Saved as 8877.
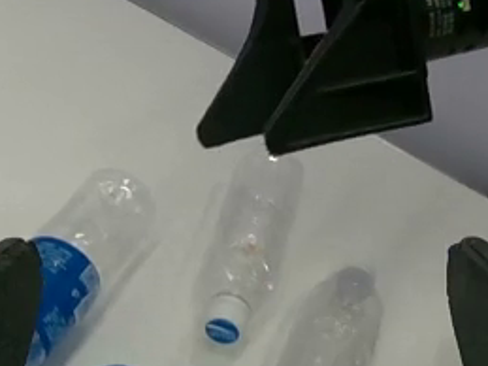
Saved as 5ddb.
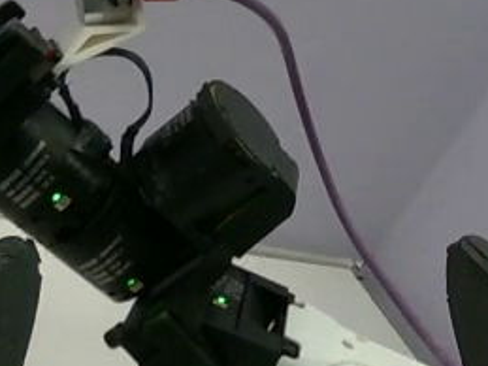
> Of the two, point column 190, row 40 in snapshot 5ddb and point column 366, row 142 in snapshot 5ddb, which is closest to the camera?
point column 190, row 40 in snapshot 5ddb
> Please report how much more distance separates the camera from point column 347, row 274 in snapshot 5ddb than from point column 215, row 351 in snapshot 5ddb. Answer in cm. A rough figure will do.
81
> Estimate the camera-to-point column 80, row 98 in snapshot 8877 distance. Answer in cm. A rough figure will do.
75
